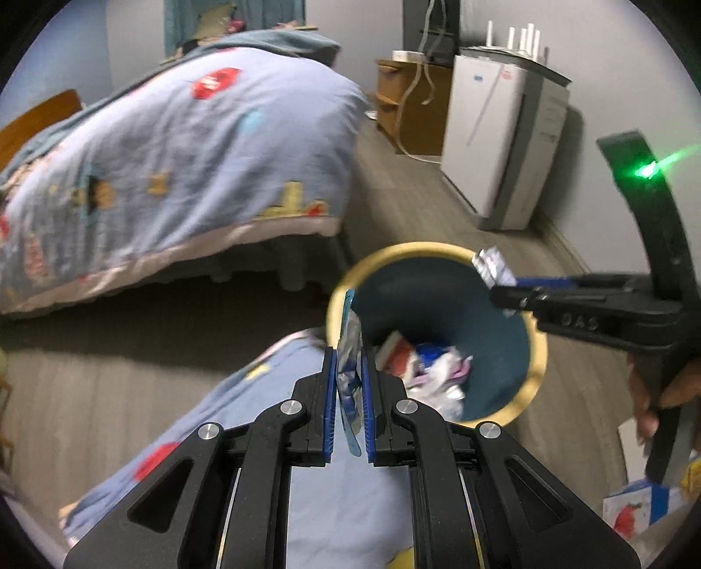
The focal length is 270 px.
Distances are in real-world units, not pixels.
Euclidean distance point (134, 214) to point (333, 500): 48.3 cm.
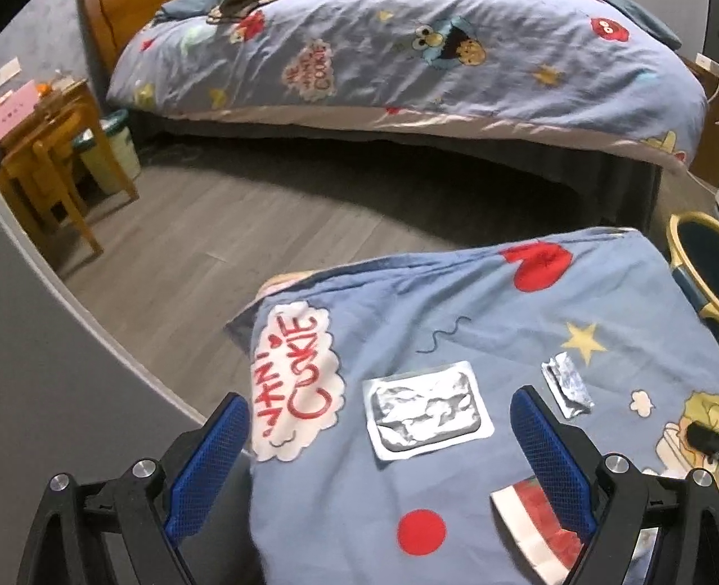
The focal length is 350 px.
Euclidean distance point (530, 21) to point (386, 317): 59.8 cm.
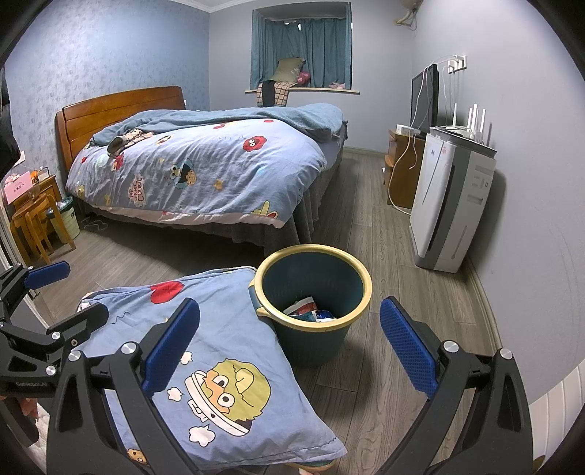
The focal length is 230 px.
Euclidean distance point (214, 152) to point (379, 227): 93.3 cm.
